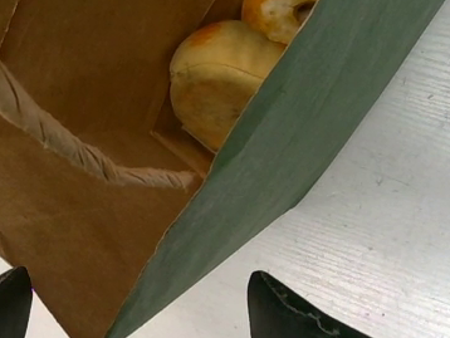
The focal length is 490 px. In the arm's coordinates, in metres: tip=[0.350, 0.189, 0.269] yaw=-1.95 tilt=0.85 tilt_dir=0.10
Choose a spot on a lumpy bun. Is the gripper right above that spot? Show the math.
Lumpy bun: at (219, 73)
Going straight down, the gripper lands at: (189, 256)
Gap right in the picture: about -0.041 m (measured in the arm's xy plane; from this camera angle, the point appears right of the landing spot)
Gap up in the picture: about 0.085 m
Picture right, in the arm's axes = (cos(yaw), sin(yaw)) = (cos(-1.95), sin(-1.95)) = (-0.370, -0.929)
Picture up, in the arm's axes = (-sin(yaw), cos(yaw)) = (0.929, -0.370)
Move = gap right * picture right + gap up * picture up = -0.041 * (-0.370, -0.929) + 0.085 * (0.929, -0.370) = (0.094, 0.007) m
Target = tip + move = (0.350, 0.189) + (0.094, 0.007) = (0.444, 0.196) m
Length of the move = sqrt(0.094^2 + 0.007^2) = 0.094 m
Lined up (within 0.02 m)? 0.094 >= 0.02, so no
